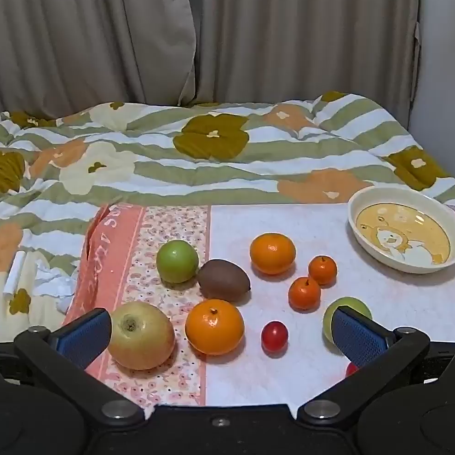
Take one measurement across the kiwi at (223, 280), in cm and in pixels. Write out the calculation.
Physical size: about 6.5 cm
Endpoints: (196, 276), (250, 284)
Apparent size = sqrt((250 - 196)^2 + (284 - 276)^2) = 55 px
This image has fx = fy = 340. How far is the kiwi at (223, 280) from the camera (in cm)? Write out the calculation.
Depth = focal length * physical size / apparent size = 340 * 6.5 / 55 = 40.2 cm
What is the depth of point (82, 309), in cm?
36.1
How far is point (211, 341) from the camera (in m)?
0.334
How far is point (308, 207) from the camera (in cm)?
56.2
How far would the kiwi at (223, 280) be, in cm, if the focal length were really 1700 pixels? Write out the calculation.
Depth = focal length * physical size / apparent size = 1700 * 6.5 / 55 = 200.9 cm
